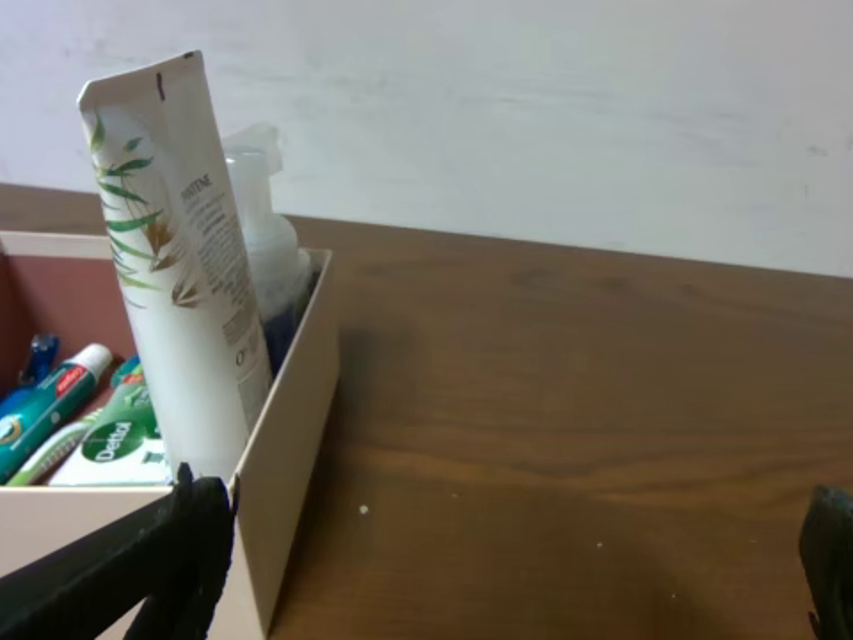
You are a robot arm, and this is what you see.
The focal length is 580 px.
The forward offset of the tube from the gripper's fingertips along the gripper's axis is 10 cm.
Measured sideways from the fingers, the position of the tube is 11 cm left.
